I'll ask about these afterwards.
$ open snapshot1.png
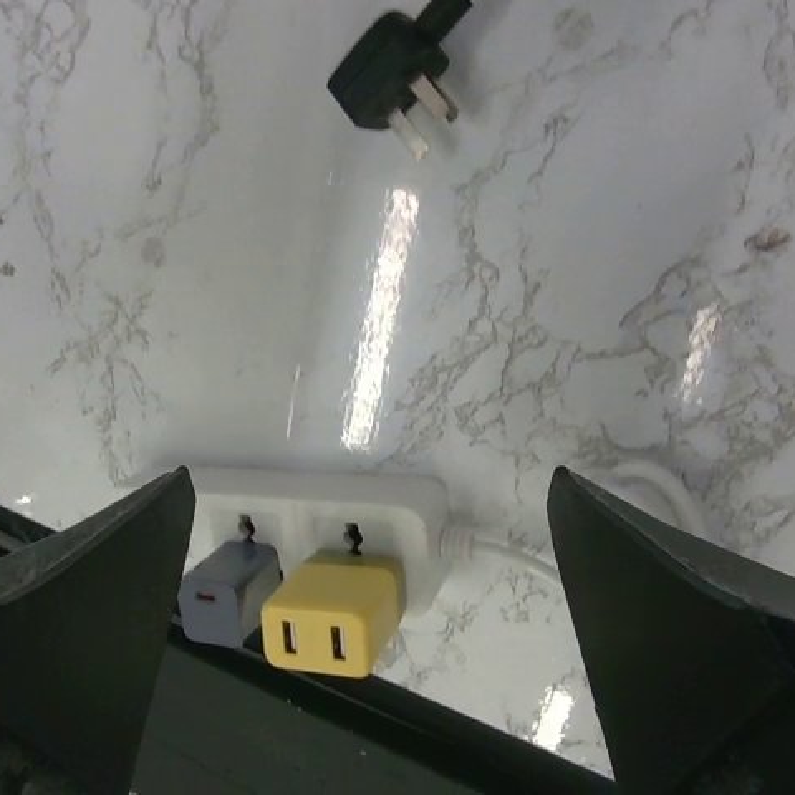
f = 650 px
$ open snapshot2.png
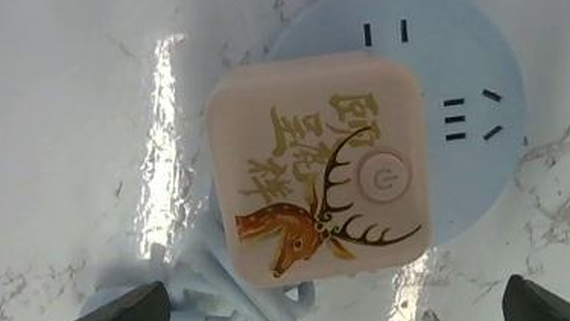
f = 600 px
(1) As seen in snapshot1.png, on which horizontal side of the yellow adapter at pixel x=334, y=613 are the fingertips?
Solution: right
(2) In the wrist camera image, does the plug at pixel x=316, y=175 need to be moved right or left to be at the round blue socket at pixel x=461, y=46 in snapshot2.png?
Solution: right
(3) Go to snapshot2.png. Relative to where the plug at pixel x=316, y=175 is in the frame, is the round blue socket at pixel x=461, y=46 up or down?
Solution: up
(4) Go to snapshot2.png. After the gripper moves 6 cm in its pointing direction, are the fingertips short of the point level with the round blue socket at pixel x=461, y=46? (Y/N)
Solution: Y
